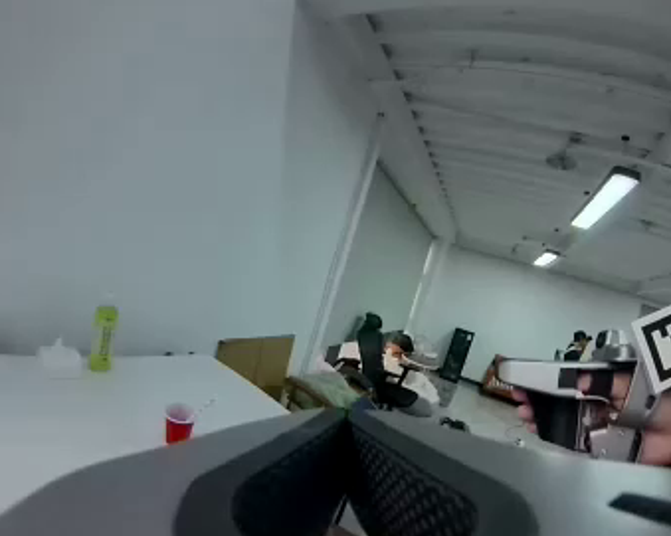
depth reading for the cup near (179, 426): 0.53 m
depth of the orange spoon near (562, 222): Not in frame
